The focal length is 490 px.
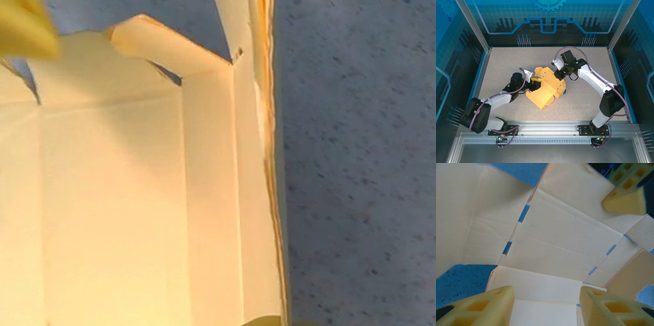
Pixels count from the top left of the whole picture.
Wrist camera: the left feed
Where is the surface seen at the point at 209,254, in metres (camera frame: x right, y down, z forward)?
(-0.003, 0.042, 0.227)

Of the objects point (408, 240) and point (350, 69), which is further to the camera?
point (350, 69)

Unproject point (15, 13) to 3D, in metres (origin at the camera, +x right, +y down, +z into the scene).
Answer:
(-0.065, -0.048, 0.167)

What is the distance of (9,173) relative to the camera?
28.2 cm

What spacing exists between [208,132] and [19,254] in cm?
13.4

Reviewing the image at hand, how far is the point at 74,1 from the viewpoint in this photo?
329 mm

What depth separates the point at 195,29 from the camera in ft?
0.985

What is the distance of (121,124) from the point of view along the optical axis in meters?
0.253

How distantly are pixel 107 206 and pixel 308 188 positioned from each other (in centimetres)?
10.6

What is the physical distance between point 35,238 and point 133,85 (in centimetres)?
10.0

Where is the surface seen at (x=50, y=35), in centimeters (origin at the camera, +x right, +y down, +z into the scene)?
(-5.6, -4.3, 17.3)

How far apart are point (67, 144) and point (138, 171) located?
44 millimetres

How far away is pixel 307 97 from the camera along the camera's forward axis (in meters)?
0.273

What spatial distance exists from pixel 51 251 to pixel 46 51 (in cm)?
13.1

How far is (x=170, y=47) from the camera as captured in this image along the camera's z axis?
222 millimetres

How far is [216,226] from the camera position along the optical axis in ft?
0.734

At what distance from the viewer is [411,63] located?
257 mm

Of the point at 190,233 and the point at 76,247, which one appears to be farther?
the point at 76,247

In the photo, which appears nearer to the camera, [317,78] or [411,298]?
[411,298]

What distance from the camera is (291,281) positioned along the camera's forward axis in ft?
0.855
